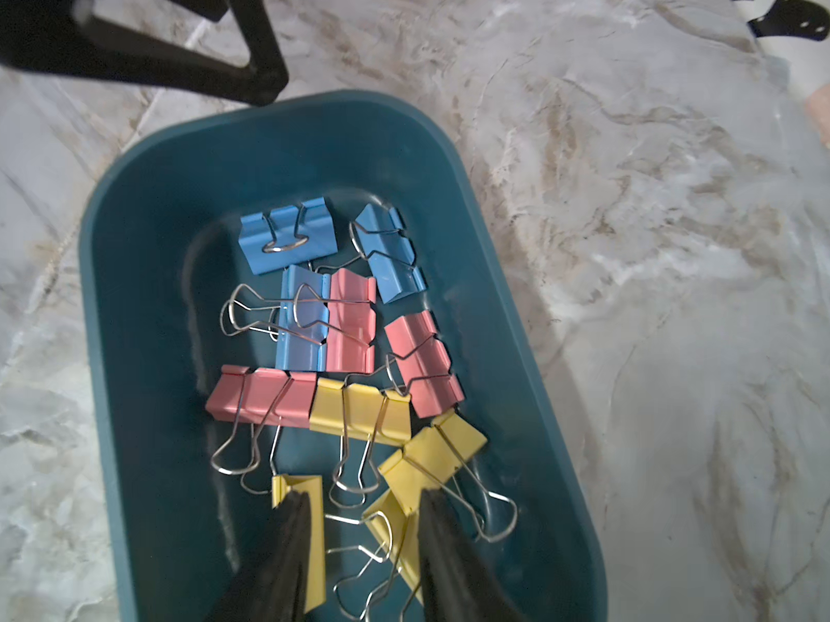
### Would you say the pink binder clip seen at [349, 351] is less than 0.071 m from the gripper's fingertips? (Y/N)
N

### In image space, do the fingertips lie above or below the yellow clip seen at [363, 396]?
below

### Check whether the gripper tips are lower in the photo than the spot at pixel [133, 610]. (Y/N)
N

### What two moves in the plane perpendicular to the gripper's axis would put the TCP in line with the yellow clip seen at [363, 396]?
0.2 cm left, 3.4 cm down

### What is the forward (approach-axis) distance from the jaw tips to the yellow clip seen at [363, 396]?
roughly 8.4 cm

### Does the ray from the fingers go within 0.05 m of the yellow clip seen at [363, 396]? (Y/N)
Y

